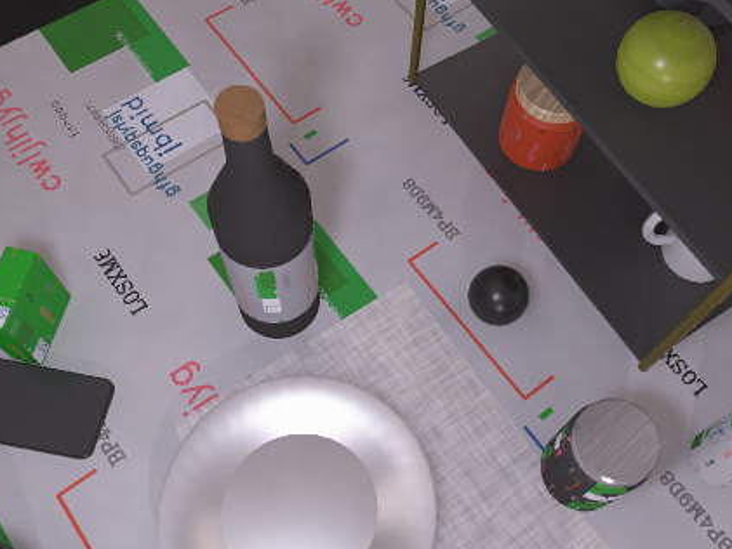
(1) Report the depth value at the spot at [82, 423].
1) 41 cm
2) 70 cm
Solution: 2) 70 cm
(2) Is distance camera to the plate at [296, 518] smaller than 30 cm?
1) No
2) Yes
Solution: 1) No
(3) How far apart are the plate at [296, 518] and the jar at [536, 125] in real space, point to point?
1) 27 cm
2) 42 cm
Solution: 2) 42 cm
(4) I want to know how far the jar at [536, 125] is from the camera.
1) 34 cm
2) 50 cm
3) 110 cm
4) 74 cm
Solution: 4) 74 cm
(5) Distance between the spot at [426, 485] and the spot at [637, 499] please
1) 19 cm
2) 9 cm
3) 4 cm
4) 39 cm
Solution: 1) 19 cm
